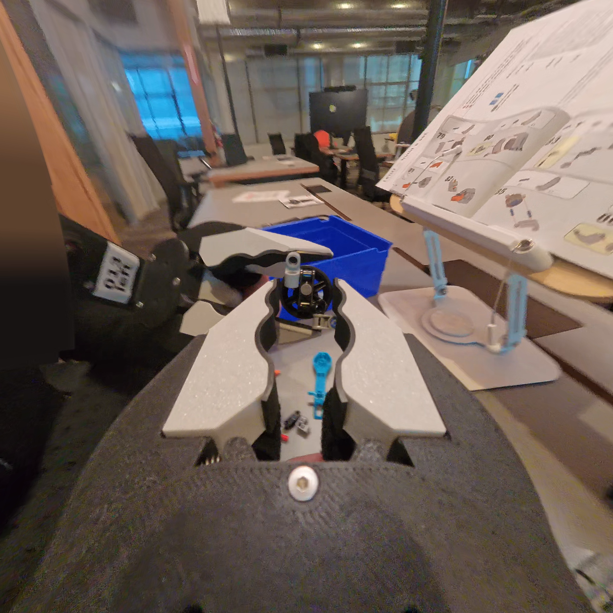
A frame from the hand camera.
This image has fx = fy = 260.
### I want to know how far the point at (102, 238) is from the camera.
(a) 33.5 inches
(b) 11.8 inches
(c) 19.9 inches
(d) 7.0 inches
(d) 7.0 inches

### Camera distance of the blue bin @ (348, 245)?
(a) 35.3 inches
(b) 57.6 inches
(c) 21.6 inches
(c) 21.6 inches

### Going by depth from the camera, is the point at (188, 102) the nearer one relative to the grey connector @ (291, 268)?
(a) No
(b) Yes
(a) No

### Please report the distance between the lens and the open instruction booklet @ (530, 149).
(a) 10.3 inches
(b) 16.8 inches
(a) 10.3 inches

### If you measured from the camera, would the black spoked wheel @ (305, 293) or the stand @ (464, 331) be closer?
(a) the black spoked wheel
(b) the stand
(a) the black spoked wheel

